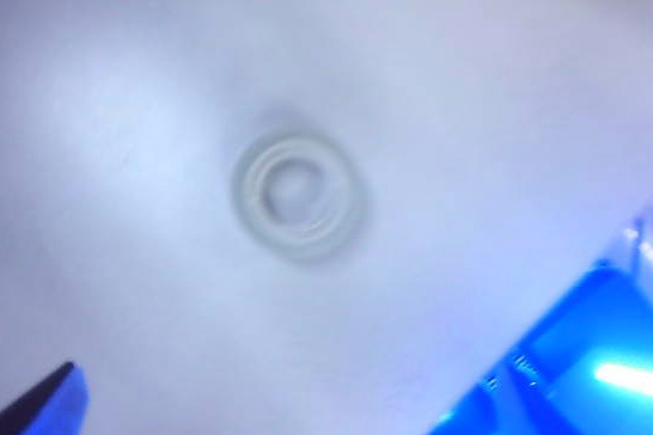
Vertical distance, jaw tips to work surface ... 10.9 centimetres
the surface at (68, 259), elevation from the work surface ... 0.0 centimetres
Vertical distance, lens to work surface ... 20.9 centimetres
